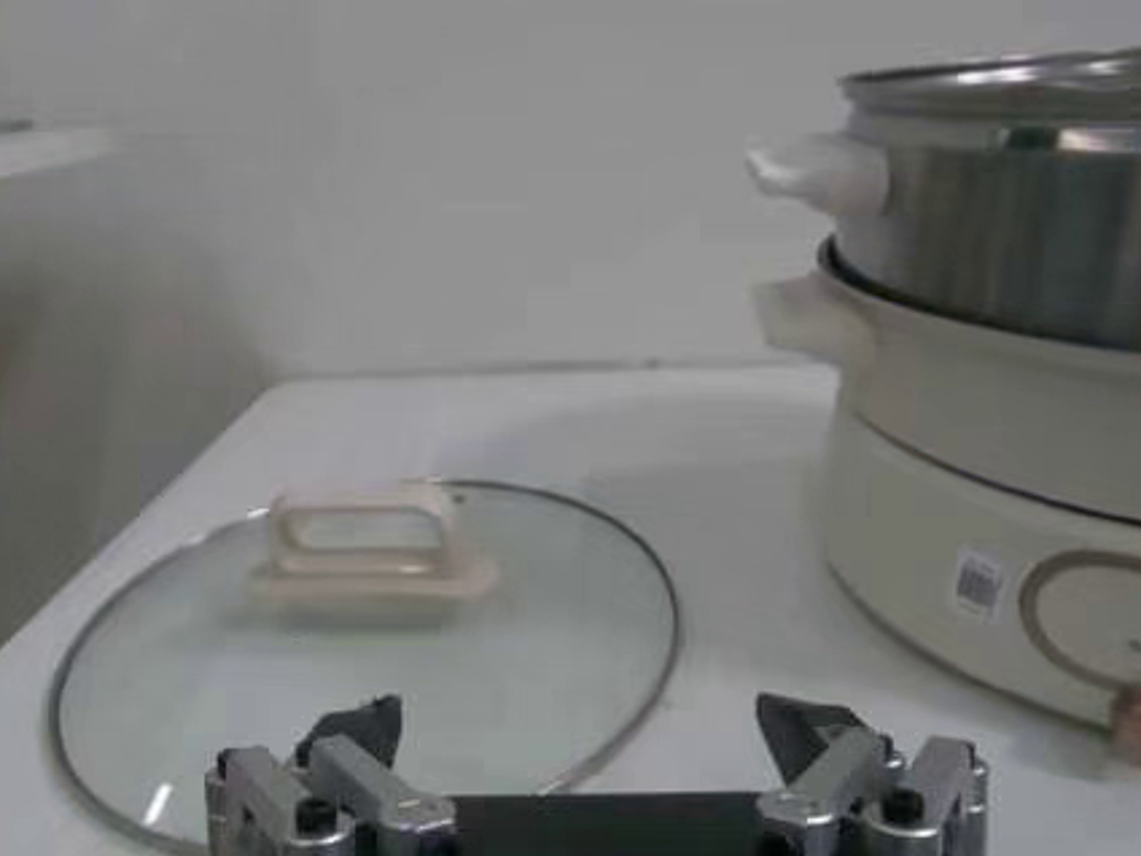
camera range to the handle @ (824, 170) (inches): 13.0
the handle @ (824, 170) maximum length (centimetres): 5.0
